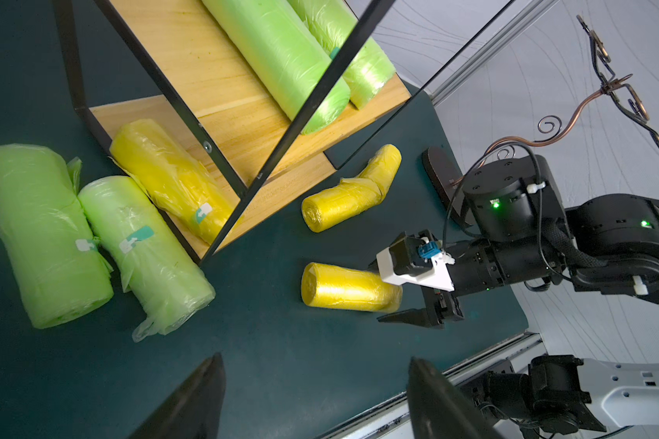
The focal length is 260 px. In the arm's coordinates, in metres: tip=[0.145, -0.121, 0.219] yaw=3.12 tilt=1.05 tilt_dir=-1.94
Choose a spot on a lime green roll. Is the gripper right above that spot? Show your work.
Lime green roll: at (286, 57)
Going straight down, the gripper lands at: (204, 372)
Error right in the image: about -0.019 m, after correcting for the viewing angle (in raw pixels, the point is right of the landing spot)
Error up in the image: about 0.175 m
Image right, in the arm's axes = (cos(yaw), sin(yaw)) = (cos(3.12), sin(3.12)) = (-1.000, 0.022)
Image up, in the arm's axes = (-sin(yaw), cos(yaw)) = (-0.022, -1.000)
Move = error right * image right + error up * image up = -0.019 * (-1.000, 0.022) + 0.175 * (-0.022, -1.000) = (0.015, -0.175) m
Target = tip + move = (0.145, -0.121) + (0.015, -0.175) = (0.160, -0.296) m
Distance to move = sqrt(0.015^2 + (-0.175)^2) = 0.176 m
Lined up (within 0.02 m)? 0.176 >= 0.02, so no
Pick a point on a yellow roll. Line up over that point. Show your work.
Yellow roll: at (338, 287)
Going straight down, the gripper lands at: (204, 372)
Error right in the image: about 0.131 m
Error up in the image: about 0.087 m
Image right, in the arm's axes = (cos(yaw), sin(yaw)) = (cos(3.12), sin(3.12)) = (-1.000, 0.022)
Image up, in the arm's axes = (-sin(yaw), cos(yaw)) = (-0.022, -1.000)
Move = error right * image right + error up * image up = 0.131 * (-1.000, 0.022) + 0.087 * (-0.022, -1.000) = (-0.133, -0.084) m
Target = tip + move = (0.145, -0.121) + (-0.133, -0.084) = (0.012, -0.205) m
Distance to move = sqrt((-0.133)^2 + (-0.084)^2) = 0.157 m
Lined up before moving (within 0.02 m)? 0.157 >= 0.02, so no
